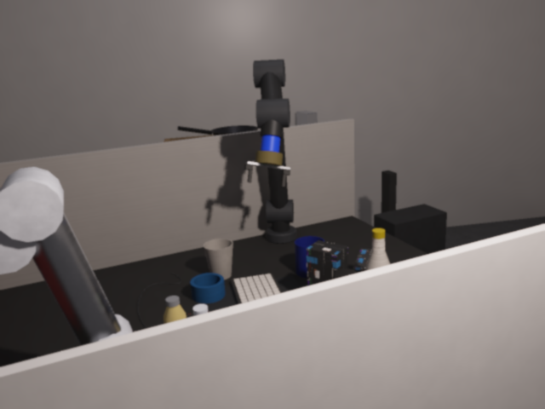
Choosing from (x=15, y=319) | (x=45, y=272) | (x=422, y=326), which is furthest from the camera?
(x=15, y=319)

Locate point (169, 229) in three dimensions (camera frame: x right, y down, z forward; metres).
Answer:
(-0.357, 0.087, 1.709)

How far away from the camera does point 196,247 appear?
69.61 inches

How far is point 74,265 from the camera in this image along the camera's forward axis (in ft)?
2.999

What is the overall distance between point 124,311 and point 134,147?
52.8 centimetres

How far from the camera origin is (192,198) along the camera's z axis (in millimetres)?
1714

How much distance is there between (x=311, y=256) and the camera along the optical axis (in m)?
1.299

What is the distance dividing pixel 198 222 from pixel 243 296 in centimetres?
45.8

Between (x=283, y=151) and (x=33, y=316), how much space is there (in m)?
0.895

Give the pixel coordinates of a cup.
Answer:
(219,256)

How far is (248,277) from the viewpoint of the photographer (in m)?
1.486

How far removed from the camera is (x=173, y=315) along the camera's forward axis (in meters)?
1.111

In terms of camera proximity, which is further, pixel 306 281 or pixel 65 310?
pixel 306 281

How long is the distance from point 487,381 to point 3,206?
0.905 meters

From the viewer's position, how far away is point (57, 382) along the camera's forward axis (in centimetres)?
57.8

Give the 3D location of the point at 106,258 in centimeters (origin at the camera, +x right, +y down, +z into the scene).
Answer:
(-55.2, 17.9, 164.5)

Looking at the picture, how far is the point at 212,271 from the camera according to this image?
1511mm

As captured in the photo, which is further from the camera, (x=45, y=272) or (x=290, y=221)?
(x=290, y=221)
